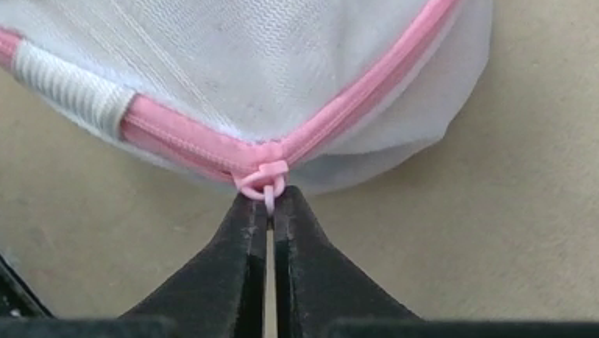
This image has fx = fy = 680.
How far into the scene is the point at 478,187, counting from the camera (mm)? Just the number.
241
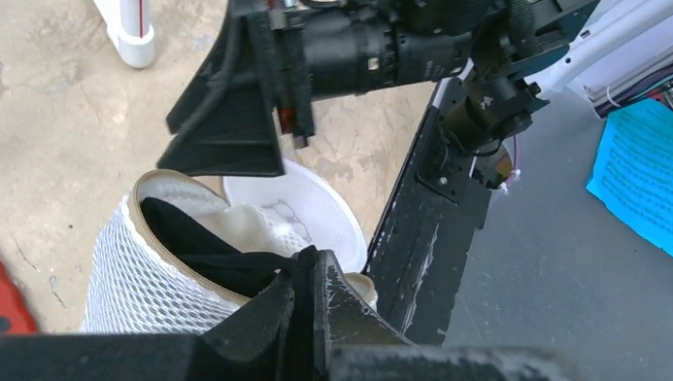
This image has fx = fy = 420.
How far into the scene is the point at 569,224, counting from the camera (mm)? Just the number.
607
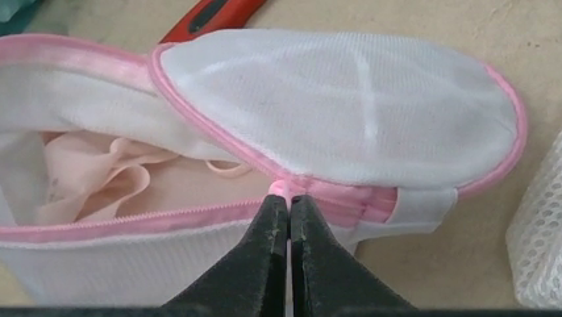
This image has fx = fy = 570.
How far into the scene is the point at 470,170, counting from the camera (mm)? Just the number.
193
